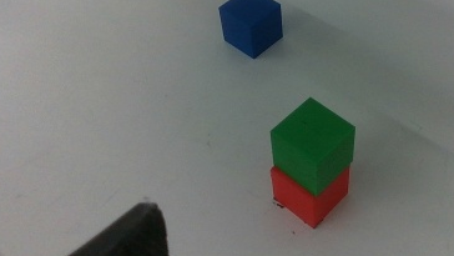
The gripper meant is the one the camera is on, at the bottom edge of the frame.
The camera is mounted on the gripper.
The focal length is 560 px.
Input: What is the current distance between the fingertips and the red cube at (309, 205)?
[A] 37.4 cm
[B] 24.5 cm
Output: A
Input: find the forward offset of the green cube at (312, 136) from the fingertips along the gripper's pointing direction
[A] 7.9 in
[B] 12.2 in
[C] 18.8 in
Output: B
